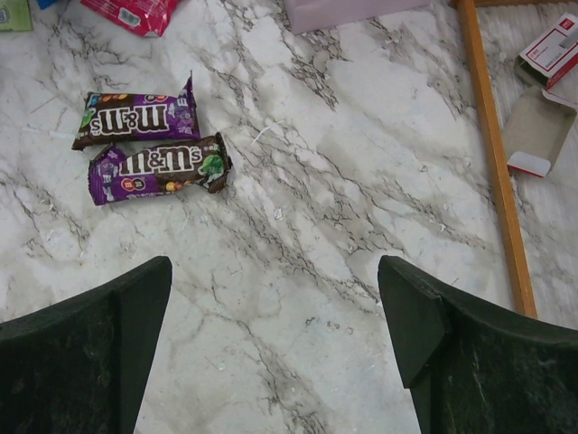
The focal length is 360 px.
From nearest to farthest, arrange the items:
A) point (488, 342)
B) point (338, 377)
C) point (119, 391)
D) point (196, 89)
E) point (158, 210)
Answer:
point (488, 342), point (119, 391), point (338, 377), point (158, 210), point (196, 89)

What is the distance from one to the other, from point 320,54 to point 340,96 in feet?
0.165

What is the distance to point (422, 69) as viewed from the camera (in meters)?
0.359

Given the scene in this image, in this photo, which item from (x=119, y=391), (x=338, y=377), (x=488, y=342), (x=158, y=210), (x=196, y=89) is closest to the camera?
(x=488, y=342)

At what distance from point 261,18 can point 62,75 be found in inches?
8.20

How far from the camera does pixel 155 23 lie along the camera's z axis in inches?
14.07

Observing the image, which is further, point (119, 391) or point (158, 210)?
point (158, 210)

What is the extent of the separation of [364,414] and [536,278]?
0.647 ft

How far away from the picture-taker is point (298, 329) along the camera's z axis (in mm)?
310

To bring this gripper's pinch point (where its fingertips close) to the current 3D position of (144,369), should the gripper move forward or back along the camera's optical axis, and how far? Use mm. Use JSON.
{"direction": "back", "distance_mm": 29}

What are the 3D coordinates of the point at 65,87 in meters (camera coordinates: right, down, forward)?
(-0.224, -0.130, 0.349)

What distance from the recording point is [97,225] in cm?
32.4

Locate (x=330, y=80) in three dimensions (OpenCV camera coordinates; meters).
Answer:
(0.040, -0.138, 0.355)

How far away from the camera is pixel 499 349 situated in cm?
6.6

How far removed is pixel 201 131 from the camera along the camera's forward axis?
342 millimetres

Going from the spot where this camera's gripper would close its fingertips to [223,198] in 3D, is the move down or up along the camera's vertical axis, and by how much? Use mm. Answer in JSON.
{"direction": "up", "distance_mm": 37}

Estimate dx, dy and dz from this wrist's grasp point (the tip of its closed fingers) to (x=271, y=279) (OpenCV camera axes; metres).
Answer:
(-0.010, 0.036, 0.168)

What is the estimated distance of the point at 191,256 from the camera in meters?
0.321

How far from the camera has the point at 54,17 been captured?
363mm

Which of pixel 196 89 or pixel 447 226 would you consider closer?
pixel 447 226

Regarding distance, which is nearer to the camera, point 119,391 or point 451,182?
point 119,391

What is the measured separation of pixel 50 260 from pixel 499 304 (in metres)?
0.407

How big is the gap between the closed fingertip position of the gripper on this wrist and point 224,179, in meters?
0.187

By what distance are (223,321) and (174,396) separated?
0.073 meters

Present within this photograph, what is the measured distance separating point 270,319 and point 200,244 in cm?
9.2

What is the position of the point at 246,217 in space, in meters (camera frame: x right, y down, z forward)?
(-0.041, -0.001, 0.328)

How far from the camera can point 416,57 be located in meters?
0.361
